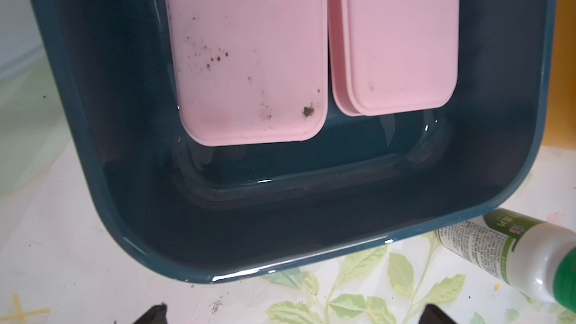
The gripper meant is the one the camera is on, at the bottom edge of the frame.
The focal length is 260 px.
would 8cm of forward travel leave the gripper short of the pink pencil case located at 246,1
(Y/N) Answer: Y
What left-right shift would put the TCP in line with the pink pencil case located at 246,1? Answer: About 2.8cm to the left, I think.
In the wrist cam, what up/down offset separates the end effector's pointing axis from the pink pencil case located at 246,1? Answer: 10.3cm up in the wrist view.
